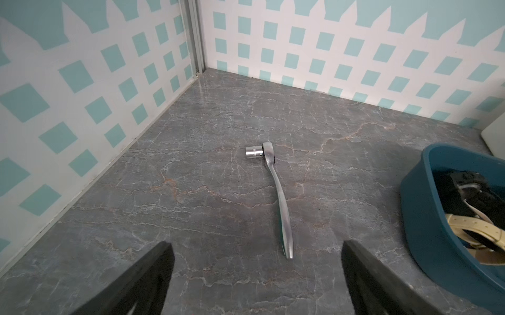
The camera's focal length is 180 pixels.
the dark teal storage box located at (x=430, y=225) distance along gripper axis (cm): 7
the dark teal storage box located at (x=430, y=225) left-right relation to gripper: right
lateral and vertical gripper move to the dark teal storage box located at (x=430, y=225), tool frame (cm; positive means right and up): (18, -6)
